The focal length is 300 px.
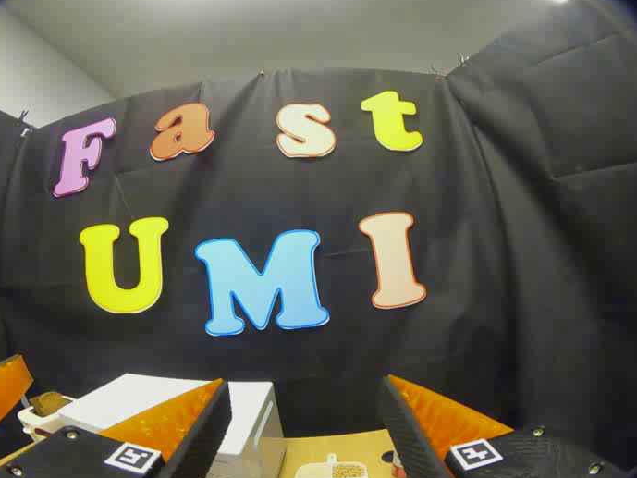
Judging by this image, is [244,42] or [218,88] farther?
[244,42]

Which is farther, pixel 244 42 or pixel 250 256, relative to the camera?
pixel 244 42

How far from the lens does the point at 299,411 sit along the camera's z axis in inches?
28.64

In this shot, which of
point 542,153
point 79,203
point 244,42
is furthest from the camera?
point 244,42

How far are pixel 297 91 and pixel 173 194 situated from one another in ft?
1.887

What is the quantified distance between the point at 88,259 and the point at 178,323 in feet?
1.276

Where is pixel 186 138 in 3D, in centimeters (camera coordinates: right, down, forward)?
(-42.2, -38.0, 84.7)

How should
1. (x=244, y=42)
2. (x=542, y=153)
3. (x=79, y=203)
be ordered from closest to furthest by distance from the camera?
(x=542, y=153)
(x=79, y=203)
(x=244, y=42)

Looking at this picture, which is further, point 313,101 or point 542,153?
point 313,101

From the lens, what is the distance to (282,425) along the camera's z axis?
0.714 meters

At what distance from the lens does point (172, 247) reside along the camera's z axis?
2.574ft

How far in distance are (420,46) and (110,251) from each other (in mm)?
2394

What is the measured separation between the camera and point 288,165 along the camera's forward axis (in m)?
0.859

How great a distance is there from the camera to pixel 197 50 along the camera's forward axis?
1699 mm

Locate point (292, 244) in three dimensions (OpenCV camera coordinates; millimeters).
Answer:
(-71, 17, 813)

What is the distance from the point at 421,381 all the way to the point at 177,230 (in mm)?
885

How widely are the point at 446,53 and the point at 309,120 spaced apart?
1782 mm

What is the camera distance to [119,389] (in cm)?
48.0

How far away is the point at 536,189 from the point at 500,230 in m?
0.192

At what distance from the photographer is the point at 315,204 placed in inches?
33.16

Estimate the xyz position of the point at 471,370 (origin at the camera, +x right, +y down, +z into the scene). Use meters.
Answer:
(0.481, 0.446, 0.741)

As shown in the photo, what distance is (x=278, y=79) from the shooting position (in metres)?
0.931

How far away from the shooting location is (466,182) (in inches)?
33.95
